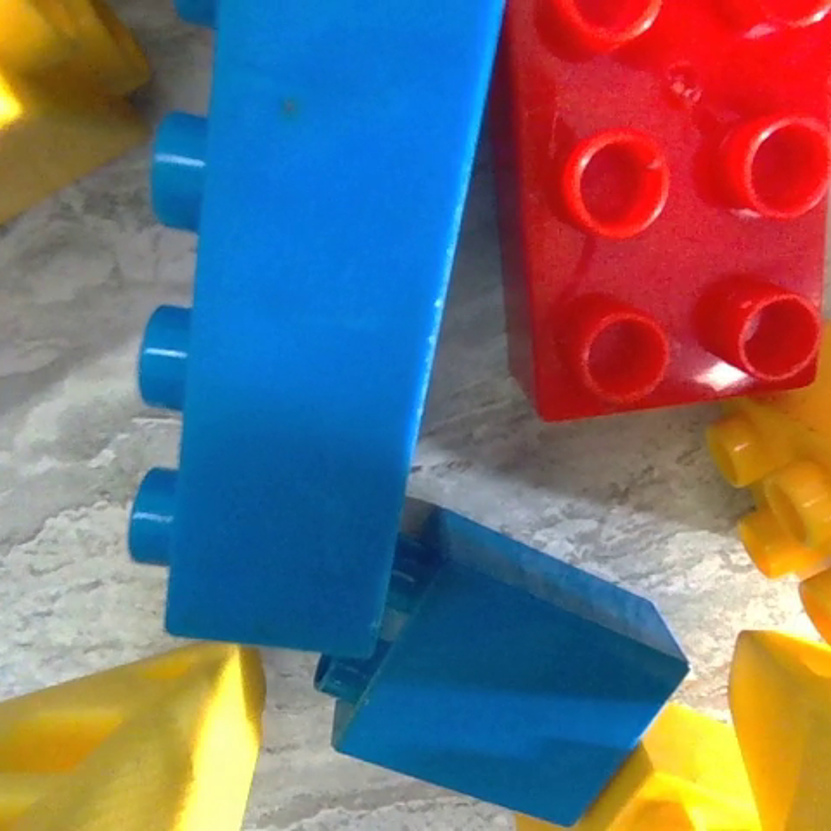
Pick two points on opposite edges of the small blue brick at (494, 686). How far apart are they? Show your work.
Physical size ≈ 3.3 cm
Edge pixels: (449, 787), (552, 558)
Size in the image = √((552 - 449)² + (787 - 558)²) = 251 px
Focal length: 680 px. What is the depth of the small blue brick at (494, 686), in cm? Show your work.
Depth = focal length · physical size / size in the image = 680 · 3.3 / 251 = 8.9 cm
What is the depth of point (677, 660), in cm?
8.5
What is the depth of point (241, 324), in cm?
5.3
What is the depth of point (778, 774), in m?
0.08
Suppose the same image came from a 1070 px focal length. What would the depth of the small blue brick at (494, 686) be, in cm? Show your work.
Depth = focal length · physical size / size in the image = 1070 · 3.3 / 251 = 14.1 cm
